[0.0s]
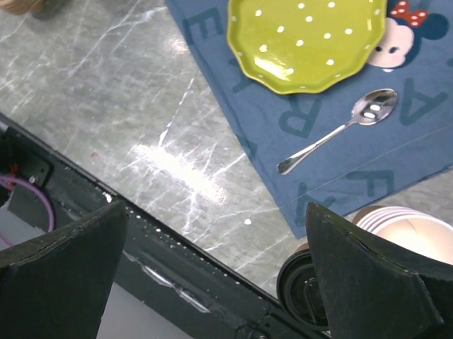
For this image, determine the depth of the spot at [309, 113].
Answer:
Estimated at 41.5 centimetres.
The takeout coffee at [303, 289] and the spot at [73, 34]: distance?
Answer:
I'd say 50.9 centimetres.
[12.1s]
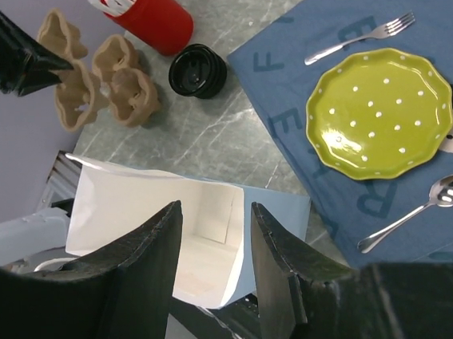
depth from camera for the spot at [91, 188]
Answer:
Approximately 37.3 centimetres.
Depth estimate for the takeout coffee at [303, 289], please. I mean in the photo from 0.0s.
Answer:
It's 32.8 centimetres away.
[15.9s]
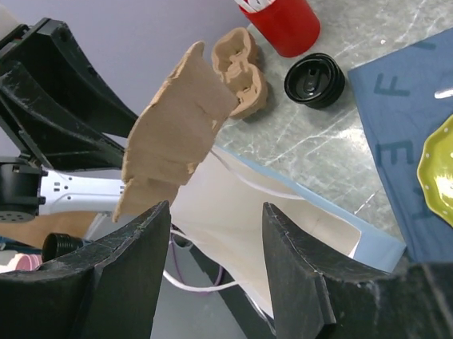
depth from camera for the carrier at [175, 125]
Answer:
18.9 centimetres or so.
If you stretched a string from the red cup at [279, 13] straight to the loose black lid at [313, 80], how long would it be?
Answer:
Approximately 13.8 centimetres.
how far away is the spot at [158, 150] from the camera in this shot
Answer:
Maybe 19.3 centimetres.
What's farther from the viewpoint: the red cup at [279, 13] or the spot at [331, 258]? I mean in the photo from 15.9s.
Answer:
The red cup at [279, 13] is farther.
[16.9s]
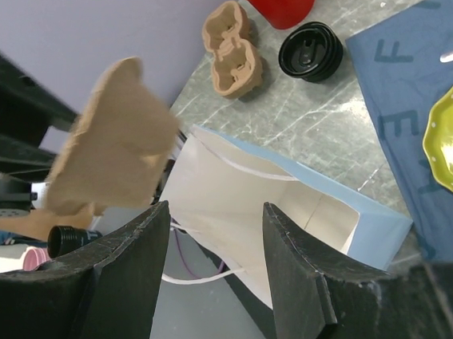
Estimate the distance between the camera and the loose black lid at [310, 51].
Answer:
Around 52.6 centimetres.
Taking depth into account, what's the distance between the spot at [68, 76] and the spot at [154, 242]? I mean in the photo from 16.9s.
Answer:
~67.8 centimetres
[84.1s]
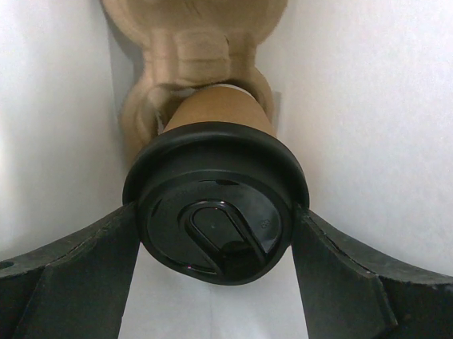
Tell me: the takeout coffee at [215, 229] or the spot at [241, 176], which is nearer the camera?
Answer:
The spot at [241, 176] is closer.
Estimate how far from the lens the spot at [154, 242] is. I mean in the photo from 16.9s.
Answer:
The spot at [154, 242] sits about 12.0 centimetres away.
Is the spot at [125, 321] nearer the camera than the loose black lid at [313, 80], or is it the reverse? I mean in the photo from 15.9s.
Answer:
That's the spot at [125, 321].
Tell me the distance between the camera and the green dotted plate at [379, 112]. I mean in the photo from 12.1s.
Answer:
Somewhere near 46.5 centimetres.
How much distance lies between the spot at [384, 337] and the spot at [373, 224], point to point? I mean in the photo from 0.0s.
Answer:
They're about 23.6 centimetres apart.
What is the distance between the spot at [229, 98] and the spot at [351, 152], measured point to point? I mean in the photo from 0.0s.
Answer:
Approximately 17.9 centimetres.
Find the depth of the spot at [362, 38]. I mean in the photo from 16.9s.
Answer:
Estimated at 52.7 centimetres.
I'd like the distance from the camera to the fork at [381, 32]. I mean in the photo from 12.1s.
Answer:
Maybe 48.2 centimetres.
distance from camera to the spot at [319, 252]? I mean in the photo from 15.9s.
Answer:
Looks like 8.6 centimetres.
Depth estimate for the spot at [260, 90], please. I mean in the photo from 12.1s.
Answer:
Around 56.5 centimetres.
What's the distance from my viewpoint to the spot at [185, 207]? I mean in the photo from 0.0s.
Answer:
About 46.9 centimetres.
